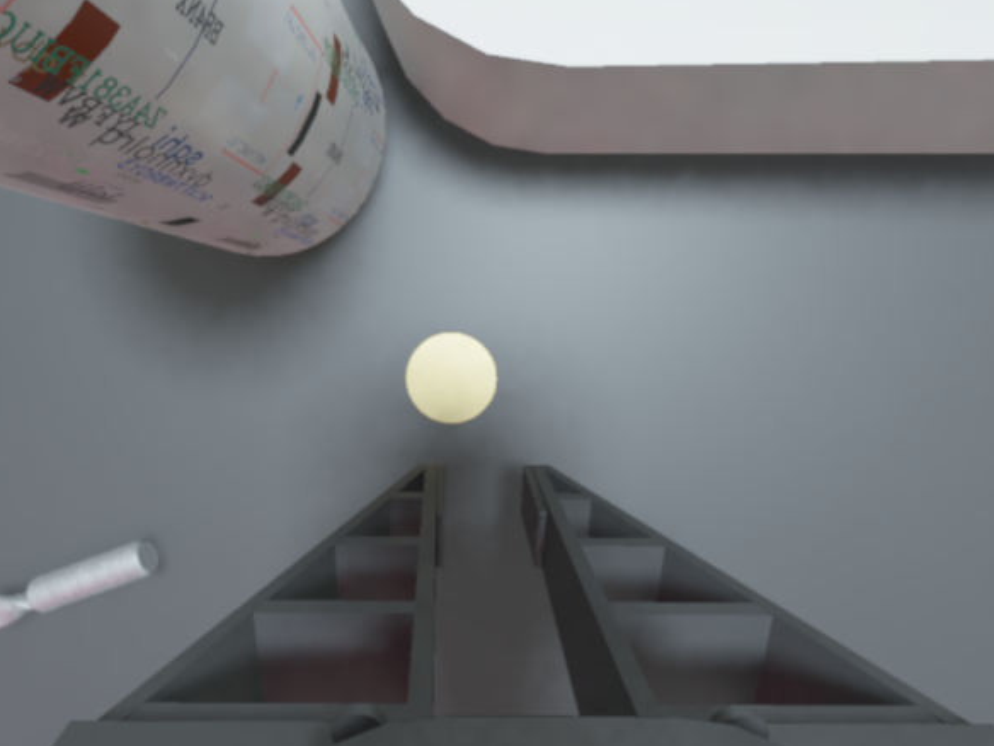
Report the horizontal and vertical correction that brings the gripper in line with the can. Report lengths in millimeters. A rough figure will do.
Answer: 45 millimetres to the left; 74 millimetres up
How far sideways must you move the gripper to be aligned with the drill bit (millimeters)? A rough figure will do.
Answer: 127 millimetres to the left
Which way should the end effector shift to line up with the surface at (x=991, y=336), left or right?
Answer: Right
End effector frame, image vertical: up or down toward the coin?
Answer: Up
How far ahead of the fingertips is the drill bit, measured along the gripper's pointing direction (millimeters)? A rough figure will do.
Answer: 24 millimetres
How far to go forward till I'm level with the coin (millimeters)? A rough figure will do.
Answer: 32 millimetres
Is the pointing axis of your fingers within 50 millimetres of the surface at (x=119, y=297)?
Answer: No
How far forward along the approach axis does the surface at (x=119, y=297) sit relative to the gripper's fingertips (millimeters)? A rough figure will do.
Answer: 48 millimetres
